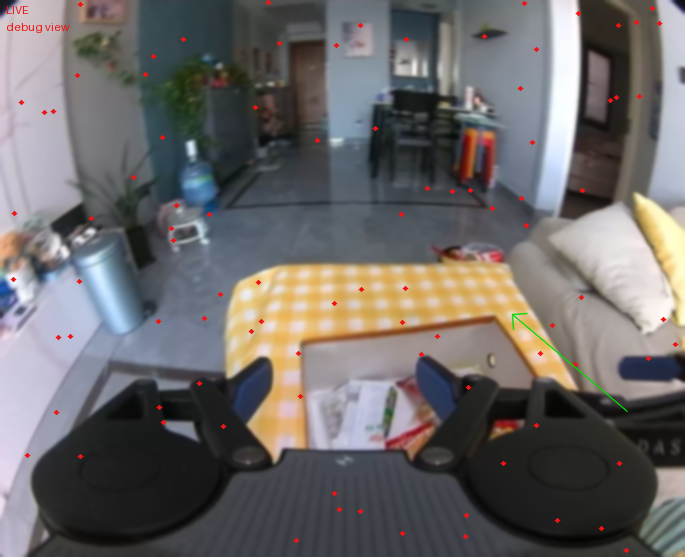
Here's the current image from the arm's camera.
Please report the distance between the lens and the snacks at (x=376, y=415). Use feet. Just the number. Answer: 1.3
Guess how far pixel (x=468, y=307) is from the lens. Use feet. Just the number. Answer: 2.1
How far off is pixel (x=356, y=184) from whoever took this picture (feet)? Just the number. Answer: 9.0
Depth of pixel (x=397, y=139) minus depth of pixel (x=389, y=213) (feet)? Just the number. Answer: 1.6
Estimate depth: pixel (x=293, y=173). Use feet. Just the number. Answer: 10.2
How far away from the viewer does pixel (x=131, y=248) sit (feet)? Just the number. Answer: 4.9
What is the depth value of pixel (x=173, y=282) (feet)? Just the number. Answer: 4.8
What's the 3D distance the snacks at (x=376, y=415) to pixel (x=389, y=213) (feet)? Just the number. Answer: 6.4
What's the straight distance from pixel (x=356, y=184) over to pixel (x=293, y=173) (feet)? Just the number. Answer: 2.5
